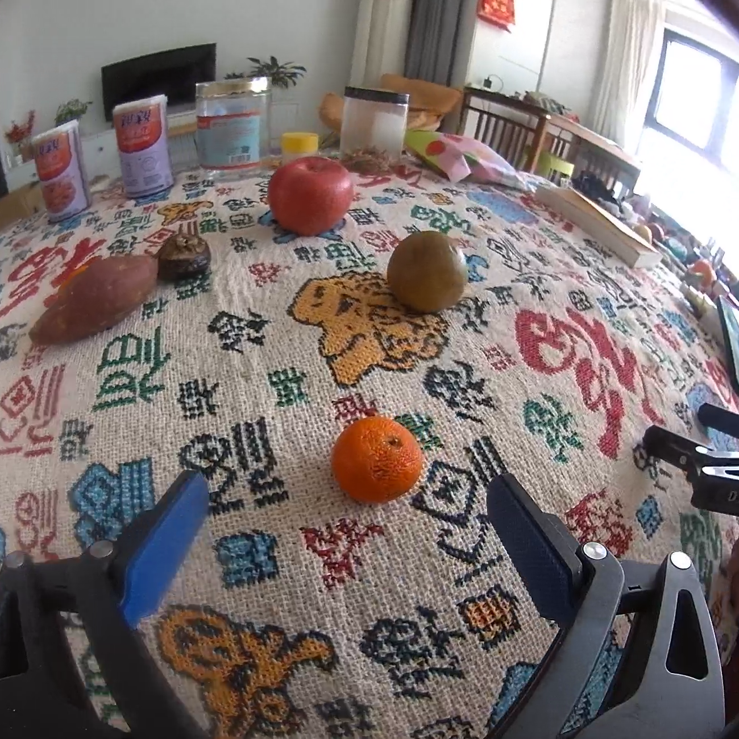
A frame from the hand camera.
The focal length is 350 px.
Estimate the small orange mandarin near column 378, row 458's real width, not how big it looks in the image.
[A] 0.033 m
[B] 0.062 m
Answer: A
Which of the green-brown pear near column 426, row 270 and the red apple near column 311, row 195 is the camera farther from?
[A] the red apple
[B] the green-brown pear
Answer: A
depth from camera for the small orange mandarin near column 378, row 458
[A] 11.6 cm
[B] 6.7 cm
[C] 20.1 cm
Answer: A
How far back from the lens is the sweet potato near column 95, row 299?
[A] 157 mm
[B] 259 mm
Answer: A
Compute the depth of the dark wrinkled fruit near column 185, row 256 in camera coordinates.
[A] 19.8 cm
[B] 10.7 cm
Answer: A
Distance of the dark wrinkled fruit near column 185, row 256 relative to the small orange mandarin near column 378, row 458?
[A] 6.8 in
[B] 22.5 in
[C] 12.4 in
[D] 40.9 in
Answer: A
